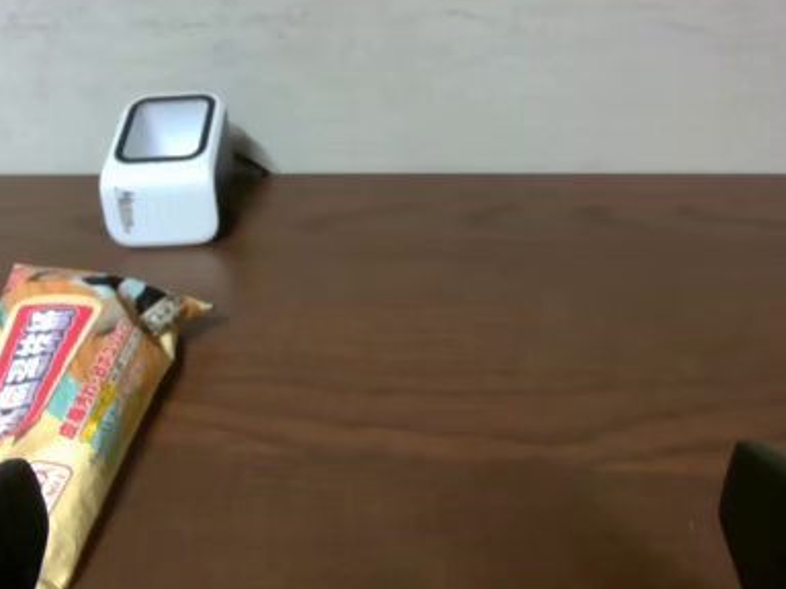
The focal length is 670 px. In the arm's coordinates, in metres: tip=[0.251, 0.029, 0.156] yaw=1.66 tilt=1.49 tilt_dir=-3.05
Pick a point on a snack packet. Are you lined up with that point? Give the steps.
Snack packet: pixel (46, 408)
Going straight down, the gripper lands: below the picture
Error right in the picture ≈ -0.157 m
Error up in the picture ≈ 0.167 m
Picture right, in the arm's axes = (cos(yaw), sin(yaw)) = (cos(1.66), sin(1.66)) = (-0.089, 0.996)
Picture up, in the arm's axes = (-sin(yaw), cos(yaw)) = (-0.996, -0.089)
Move = error right × picture right + error up × picture up = -0.157 × (-0.089, 0.996) + 0.167 × (-0.996, -0.089) = (-0.152, -0.171) m
Goal = tip + move = (0.251, 0.029) + (-0.152, -0.171) = (0.099, -0.142) m
Distance to move = √((-0.152)² + (-0.171)²) = 0.229 m
Lined up (within 0.02 m)? 0.229 ≥ 0.02, so no
